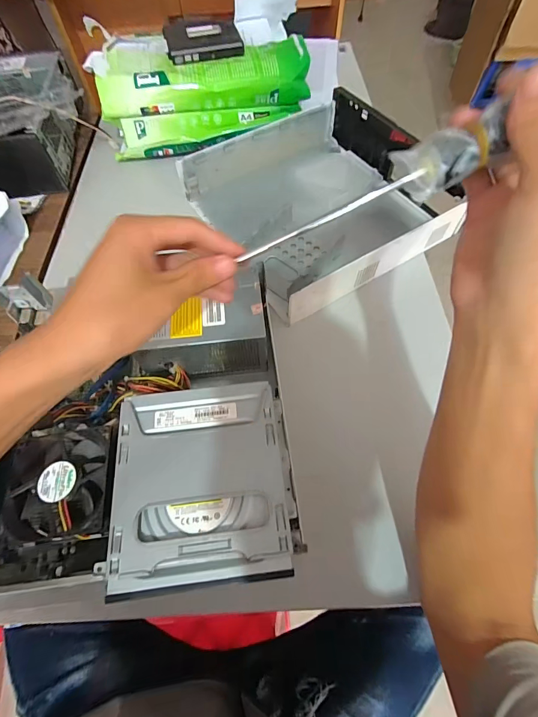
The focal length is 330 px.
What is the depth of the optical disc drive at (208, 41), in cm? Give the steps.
Edges: (166, 43), (238, 32)
Actual size ~ 13.7 cm
Size in pixels = sqrt((238 - 166)**2 + (43 - 32)**2) = 73 px
Depth = focal length * actual size / size in pixels = 330 * 13.7 / 73 = 61.9 cm
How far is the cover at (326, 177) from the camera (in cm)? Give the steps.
Edges: (272, 308), (465, 204)
Actual size ~ 35.9 cm
Size in pixels = sqrt((465 - 272)**2 + (308 - 204)**2) = 219 px
Depth = focal length * actual size / size in pixels = 330 * 35.9 / 219 = 54.1 cm
